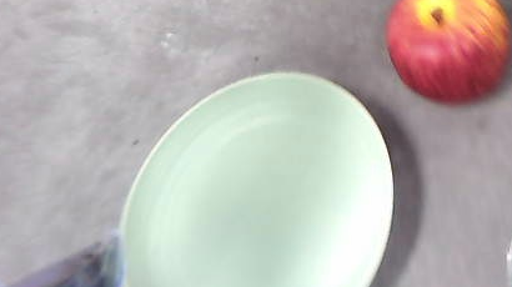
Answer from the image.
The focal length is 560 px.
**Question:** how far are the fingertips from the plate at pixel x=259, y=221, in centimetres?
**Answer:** 26 centimetres.

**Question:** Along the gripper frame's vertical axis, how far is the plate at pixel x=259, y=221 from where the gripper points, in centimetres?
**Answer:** Down: 12 centimetres.

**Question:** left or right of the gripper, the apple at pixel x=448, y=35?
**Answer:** Right.

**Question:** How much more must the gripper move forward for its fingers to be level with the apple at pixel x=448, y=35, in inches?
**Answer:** 8 inches.

